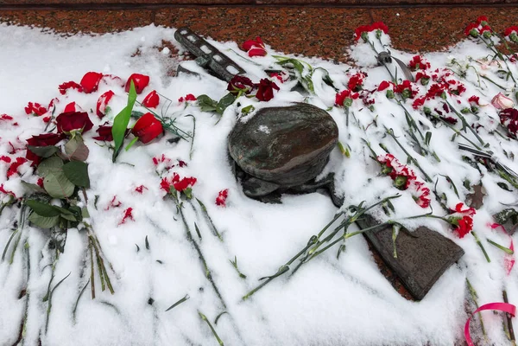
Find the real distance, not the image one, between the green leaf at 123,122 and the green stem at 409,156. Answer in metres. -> 0.563
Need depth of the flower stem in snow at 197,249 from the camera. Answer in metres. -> 0.901
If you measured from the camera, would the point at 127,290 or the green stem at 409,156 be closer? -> point at 127,290
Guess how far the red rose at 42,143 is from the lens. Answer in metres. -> 0.956
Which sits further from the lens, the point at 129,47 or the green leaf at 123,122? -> point at 129,47
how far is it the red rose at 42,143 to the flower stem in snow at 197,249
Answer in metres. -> 0.358
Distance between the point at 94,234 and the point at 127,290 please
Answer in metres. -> 0.121
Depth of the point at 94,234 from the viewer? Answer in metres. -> 0.905
